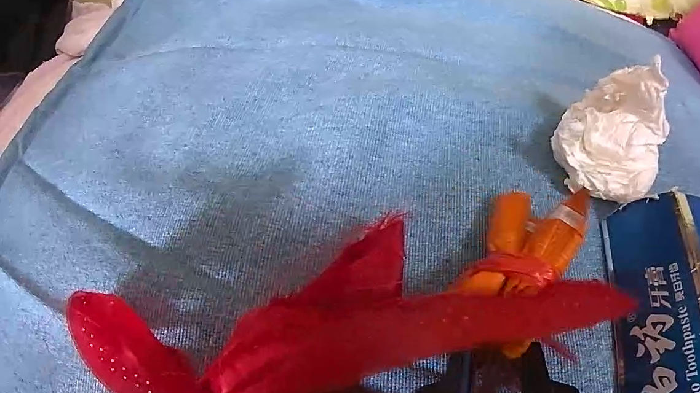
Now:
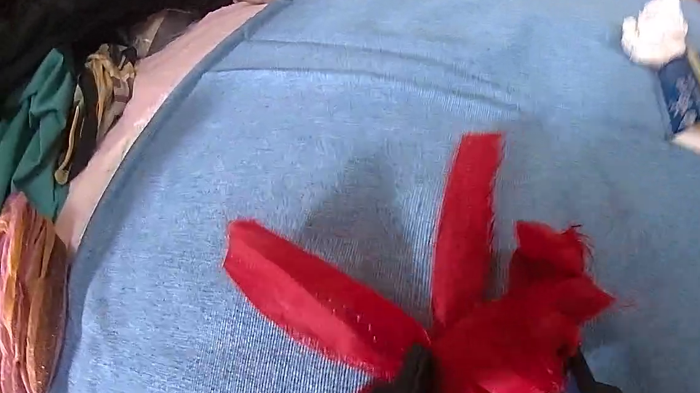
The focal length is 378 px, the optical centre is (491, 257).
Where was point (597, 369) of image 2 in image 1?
out of view
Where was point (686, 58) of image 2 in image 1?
[664, 207]
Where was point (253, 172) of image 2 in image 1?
out of view
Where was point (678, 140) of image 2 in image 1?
out of view
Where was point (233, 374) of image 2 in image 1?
out of view
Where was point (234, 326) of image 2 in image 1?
out of view
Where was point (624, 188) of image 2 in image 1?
out of view
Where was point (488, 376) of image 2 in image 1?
out of view
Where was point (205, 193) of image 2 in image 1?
out of view
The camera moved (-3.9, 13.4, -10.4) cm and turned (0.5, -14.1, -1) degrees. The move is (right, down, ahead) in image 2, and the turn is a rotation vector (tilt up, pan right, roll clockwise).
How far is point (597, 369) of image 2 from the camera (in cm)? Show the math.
In image 1: out of view, so can't triangulate
Depth ≈ 13.6 cm
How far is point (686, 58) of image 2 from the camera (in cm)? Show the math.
In image 1: (664, 207)
Lens distortion: too large to triangulate
Depth ≈ 23.1 cm
